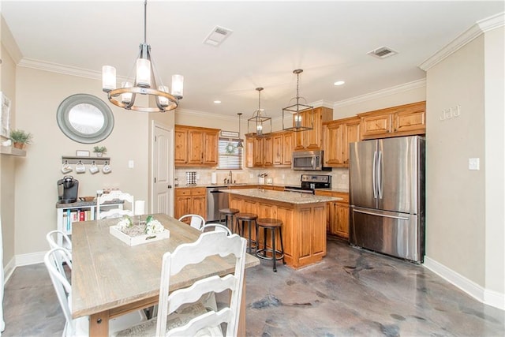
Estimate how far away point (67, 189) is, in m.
3.330
